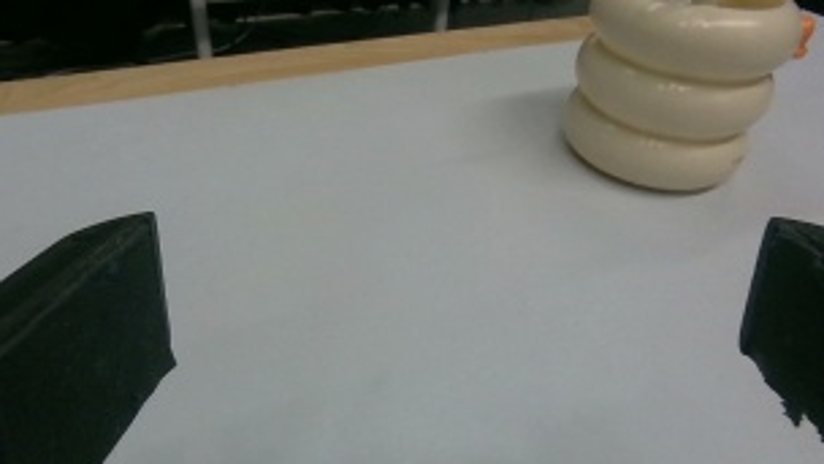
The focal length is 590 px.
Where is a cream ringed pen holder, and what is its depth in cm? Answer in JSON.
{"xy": [678, 58], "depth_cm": 27.5}
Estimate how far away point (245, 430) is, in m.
0.19
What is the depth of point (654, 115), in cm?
29.4
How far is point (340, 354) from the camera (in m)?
0.22
